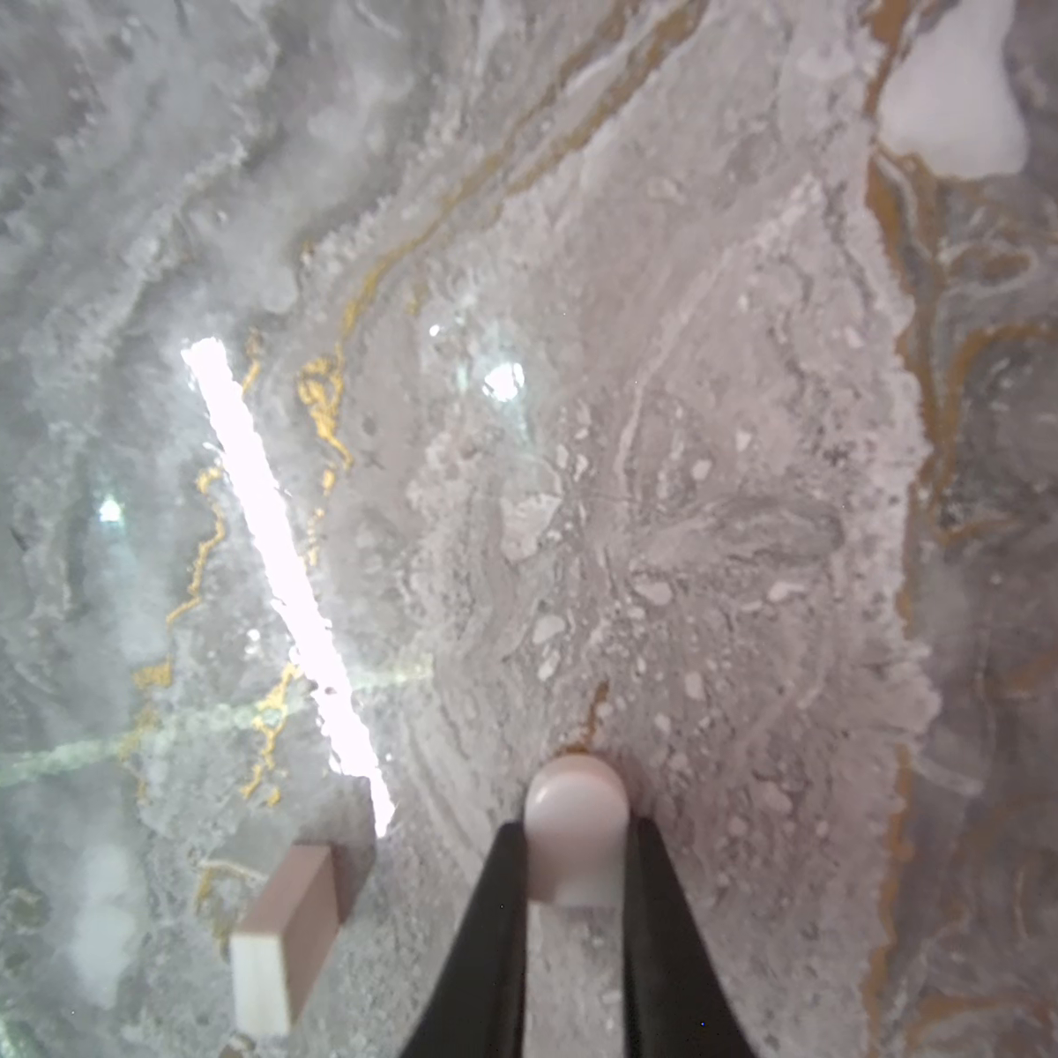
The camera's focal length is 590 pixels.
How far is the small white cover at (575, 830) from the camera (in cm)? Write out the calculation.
Physical size: about 1.5 cm
Opposite edges: (523, 825), (625, 836)
Apparent size = sqrt((625 - 523)^2 + (836 - 825)^2) = 103 px
Depth = focal length * physical size / apparent size = 590 * 1.5 / 103 = 8.6 cm
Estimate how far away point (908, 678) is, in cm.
9.0
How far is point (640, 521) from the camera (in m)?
0.086
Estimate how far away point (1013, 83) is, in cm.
7.3
